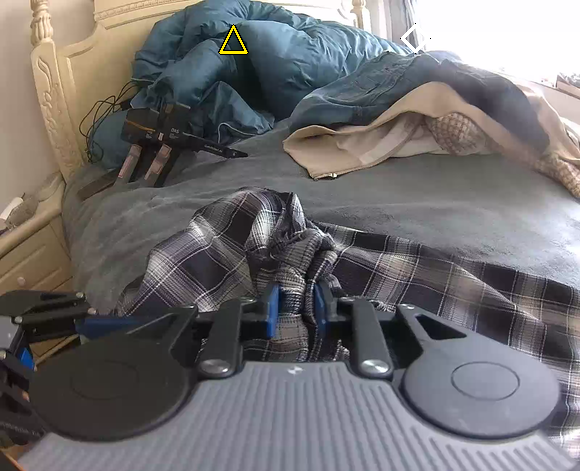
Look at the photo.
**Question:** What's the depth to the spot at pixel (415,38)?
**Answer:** 152.6 cm

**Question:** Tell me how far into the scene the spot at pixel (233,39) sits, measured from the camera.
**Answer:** 61.7 cm

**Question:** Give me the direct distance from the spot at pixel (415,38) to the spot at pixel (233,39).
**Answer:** 169.3 cm

